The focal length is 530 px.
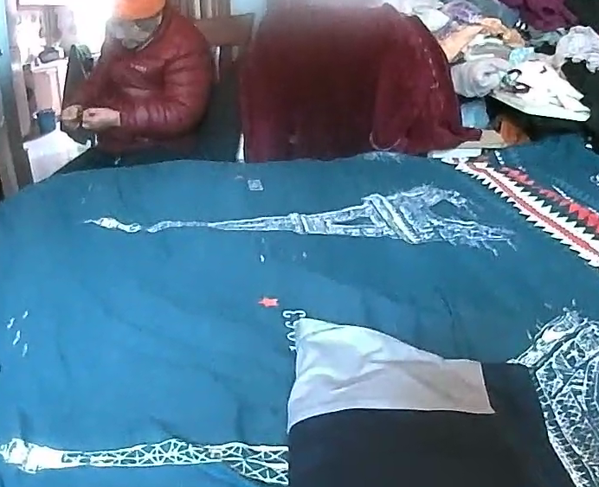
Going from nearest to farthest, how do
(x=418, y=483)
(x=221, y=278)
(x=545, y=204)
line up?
1. (x=418, y=483)
2. (x=221, y=278)
3. (x=545, y=204)

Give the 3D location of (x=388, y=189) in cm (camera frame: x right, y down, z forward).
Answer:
(19.6, -12.5, 117.7)

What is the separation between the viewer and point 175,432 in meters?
0.487

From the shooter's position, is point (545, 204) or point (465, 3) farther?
point (465, 3)

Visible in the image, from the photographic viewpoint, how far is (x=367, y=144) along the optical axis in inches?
64.28

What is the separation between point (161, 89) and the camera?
1.597 metres

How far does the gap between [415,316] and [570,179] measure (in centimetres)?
77.6

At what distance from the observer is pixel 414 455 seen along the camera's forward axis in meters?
0.425

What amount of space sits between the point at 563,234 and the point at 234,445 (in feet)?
2.406

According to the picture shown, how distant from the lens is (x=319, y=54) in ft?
5.152

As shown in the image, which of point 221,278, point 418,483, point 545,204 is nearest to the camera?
point 418,483

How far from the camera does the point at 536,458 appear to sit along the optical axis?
0.421 m

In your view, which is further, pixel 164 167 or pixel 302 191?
pixel 164 167

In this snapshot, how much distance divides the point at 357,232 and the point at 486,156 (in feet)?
2.164

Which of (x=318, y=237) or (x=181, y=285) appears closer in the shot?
(x=181, y=285)

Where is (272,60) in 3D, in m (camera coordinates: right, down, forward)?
(-0.084, -0.581, 1.607)

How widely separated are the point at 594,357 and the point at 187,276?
0.580m

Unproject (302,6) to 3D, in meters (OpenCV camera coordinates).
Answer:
(0.008, -0.753, 1.563)

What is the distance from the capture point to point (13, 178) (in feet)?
7.463

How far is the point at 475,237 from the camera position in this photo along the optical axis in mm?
907

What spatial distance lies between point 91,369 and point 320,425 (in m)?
0.288

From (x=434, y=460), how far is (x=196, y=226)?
2.213 feet

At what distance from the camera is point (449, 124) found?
1584mm
